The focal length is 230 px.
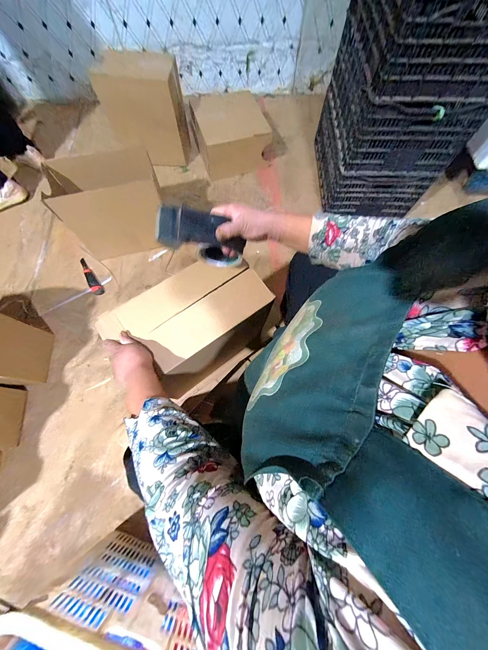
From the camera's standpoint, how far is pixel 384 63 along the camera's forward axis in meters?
0.613

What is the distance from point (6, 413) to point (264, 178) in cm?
152.9

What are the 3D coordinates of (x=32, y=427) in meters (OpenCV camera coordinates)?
(-0.739, 0.357, 0.805)

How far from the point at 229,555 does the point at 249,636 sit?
0.042 meters

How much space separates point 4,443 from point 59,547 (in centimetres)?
35.7

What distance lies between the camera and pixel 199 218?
1.243 feet

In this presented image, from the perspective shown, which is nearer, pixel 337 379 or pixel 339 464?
pixel 339 464

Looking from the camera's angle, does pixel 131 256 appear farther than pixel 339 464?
Yes

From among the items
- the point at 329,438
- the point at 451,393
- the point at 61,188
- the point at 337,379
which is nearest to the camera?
the point at 451,393

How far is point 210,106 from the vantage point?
136.8 cm

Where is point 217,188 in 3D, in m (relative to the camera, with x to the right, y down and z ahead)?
(-0.135, -0.689, 1.166)

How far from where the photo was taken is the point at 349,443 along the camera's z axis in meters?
0.140

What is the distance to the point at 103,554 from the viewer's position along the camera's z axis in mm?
570

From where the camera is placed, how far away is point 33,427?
0.806m

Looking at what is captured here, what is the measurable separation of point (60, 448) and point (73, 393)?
174mm

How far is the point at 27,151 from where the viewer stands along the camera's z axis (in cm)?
114.5

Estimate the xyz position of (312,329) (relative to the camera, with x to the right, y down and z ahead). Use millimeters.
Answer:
(73, 5, 245)

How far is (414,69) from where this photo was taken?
0.624 metres

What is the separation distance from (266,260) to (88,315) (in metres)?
0.784

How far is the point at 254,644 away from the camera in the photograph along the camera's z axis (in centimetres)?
11.5

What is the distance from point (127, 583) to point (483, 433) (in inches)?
29.53

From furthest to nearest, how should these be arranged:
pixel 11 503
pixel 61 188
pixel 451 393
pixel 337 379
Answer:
pixel 61 188
pixel 11 503
pixel 337 379
pixel 451 393

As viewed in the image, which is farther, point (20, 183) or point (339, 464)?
point (20, 183)
